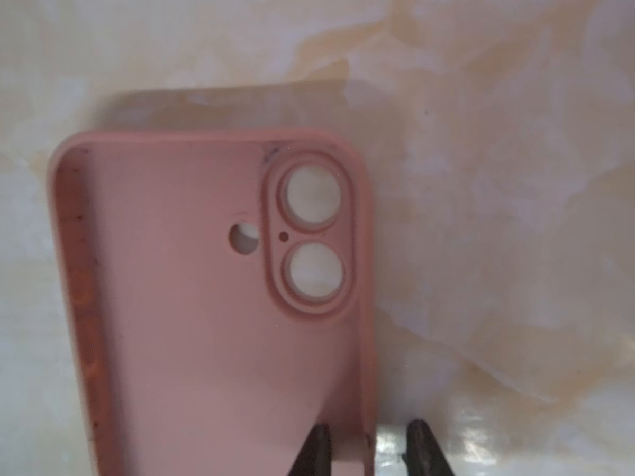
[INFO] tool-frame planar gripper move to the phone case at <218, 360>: 41 mm to the left, 19 mm up
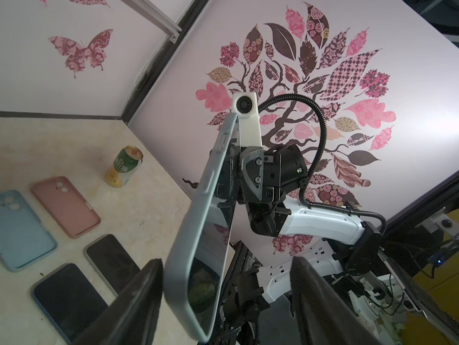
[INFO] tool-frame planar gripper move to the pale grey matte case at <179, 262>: 18 mm to the left, 18 mm up
